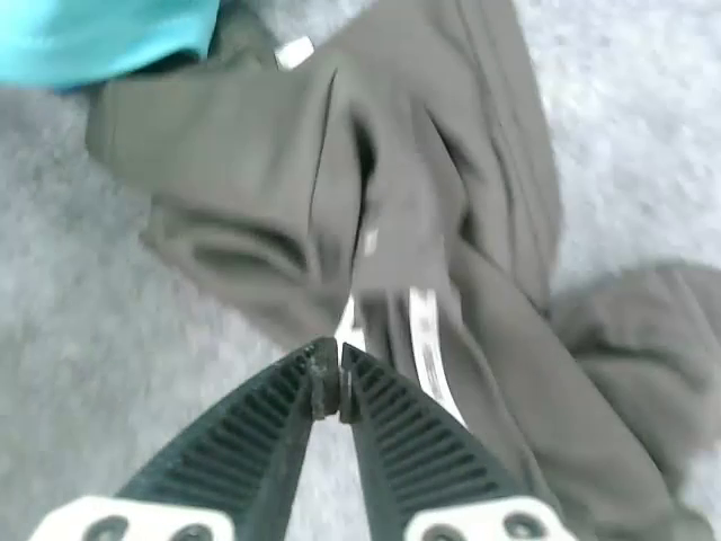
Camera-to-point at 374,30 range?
18.7 centimeters
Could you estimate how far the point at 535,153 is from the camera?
20.3 centimeters
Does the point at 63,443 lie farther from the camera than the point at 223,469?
yes
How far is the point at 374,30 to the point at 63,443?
20.1 centimeters
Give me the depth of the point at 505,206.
20.1 centimeters
